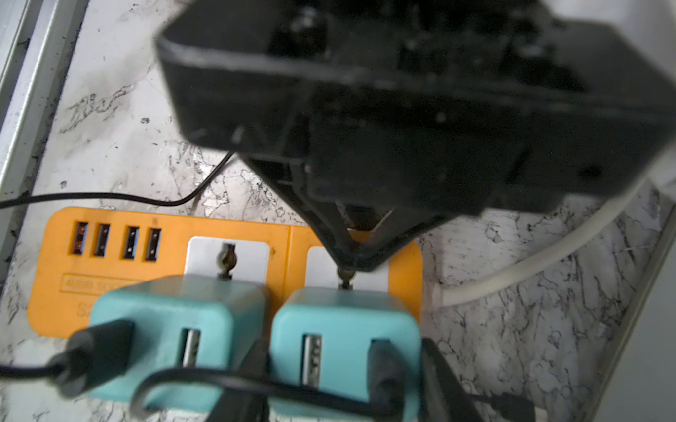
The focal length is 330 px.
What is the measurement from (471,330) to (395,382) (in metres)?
0.106

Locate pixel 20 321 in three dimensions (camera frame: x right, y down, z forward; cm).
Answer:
(-15.5, 4.9, 17.2)

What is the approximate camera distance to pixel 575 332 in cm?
16.7

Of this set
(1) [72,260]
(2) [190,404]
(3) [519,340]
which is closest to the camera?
(2) [190,404]

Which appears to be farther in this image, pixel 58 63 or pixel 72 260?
pixel 58 63

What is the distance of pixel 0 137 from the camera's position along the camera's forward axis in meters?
0.180

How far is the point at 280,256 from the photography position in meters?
0.131

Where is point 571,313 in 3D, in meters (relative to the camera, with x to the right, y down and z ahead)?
(0.116, 0.046, 0.167)

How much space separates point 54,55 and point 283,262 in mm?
181

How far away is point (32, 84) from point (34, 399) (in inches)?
5.92

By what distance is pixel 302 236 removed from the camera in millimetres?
131

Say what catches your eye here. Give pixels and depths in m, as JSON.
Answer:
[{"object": "teal USB charger", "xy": [344, 321], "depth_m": 0.090}, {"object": "orange power strip", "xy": [52, 286], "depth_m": 0.136}]

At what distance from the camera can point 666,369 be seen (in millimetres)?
155

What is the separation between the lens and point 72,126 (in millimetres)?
179

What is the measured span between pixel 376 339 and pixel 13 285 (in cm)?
19.0

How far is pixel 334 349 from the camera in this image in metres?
0.090

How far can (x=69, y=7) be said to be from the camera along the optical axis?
0.611 ft

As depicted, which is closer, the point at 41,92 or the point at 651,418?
the point at 651,418
